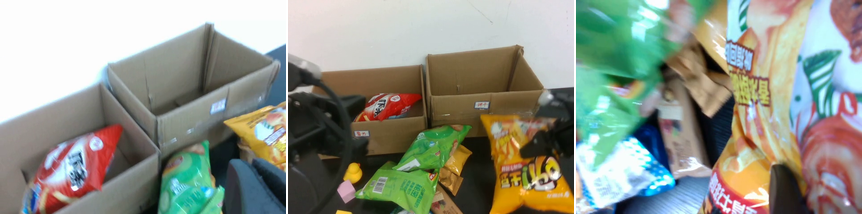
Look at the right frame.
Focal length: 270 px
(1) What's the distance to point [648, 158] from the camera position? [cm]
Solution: Looks like 32.7 centimeters.
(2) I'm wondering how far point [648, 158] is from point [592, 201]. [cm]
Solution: Around 9.7 centimeters, point to point.
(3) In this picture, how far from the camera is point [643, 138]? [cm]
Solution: Roughly 33.1 centimeters from the viewpoint.
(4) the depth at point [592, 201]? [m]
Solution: Around 0.345 meters.
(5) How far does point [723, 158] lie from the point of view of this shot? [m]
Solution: 0.141 meters from the camera.
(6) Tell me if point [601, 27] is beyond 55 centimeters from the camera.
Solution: no
